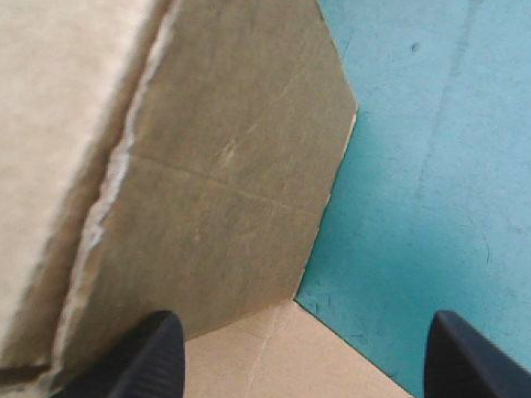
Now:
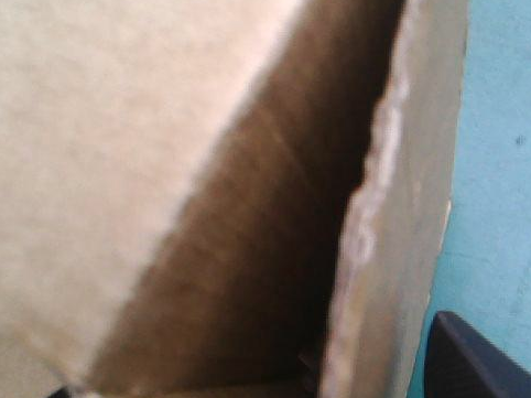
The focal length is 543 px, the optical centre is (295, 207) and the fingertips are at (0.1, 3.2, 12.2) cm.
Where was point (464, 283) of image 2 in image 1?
[375, 180]
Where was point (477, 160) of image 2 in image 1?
[379, 69]
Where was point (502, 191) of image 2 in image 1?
[402, 95]
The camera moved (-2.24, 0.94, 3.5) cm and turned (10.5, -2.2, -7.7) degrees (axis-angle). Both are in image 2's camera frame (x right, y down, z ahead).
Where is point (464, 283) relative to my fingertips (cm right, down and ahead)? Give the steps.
In image 1: (375, 180)
Lens distortion: small
With the camera's turn undone = (375, 180) rotated by (-10.5, 2.2, 7.7) degrees = (393, 292)
Shift in x = 393 − 464 = -71 px
Pixels from centre = 393 − 295 = 98 px
Depth = (focal length × move right − pixels from centre × move ahead) ÷ shift = (543 × (-2.24) − 98 × 3.5) ÷ (-71) = (-1216.32 − 343) ÷ (-71) = -1559.32 ÷ (-71) = 22.0 cm
Right of the camera = (x − centre x) × depth ÷ focal length = (464 − 295) × 22.0 ÷ 543 = 6.8 cm
Down from the camera = (y − centre y) × depth ÷ focal length = (283 − 207) × 22.0 ÷ 543 = 3.1 cm
Offset = (right, down, depth) − fingertips = (6.8, 3.1, 22.0) − (0.1, 3.2, 12.2) = (6.7, -0.1, 9.8) cm
Between the fingers? no
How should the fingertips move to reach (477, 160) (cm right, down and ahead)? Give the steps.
In image 1: (379, 69)
Lens distortion: small
With the camera's turn undone = (379, 69) rotated by (-10.5, 2.2, 7.7) degrees = (409, 184)
Shift in x = 409 − 477 = -68 px
Pixels from centre = 409 − 295 = 114 px
Depth = (focal length × move right − pixels from centre × move ahead) ÷ shift = (543 × (-2.24) − 114 × 3.5) ÷ (-68) = (-1216.32 − 399) ÷ (-68) = -1615.32 ÷ (-68) = 23.8 cm
Right of the camera = (x − centre x) × depth ÷ focal length = (477 − 295) × 23.8 ÷ 543 = 8.0 cm
Down from the camera = (y − centre y) × depth ÷ focal length = (160 − 207) × 23.8 ÷ 543 = -2.1 cm
Offset = (right, down, depth) − fingertips = (8.0, -2.1, 23.8) − (0.1, 3.2, 12.2) = (7.9, -5.3, 11.6) cm
Between the fingers? no
